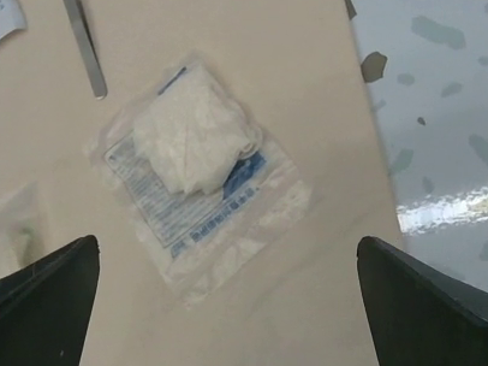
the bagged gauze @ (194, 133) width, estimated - 6.4 centimetres
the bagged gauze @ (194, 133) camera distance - 28.2 centimetres
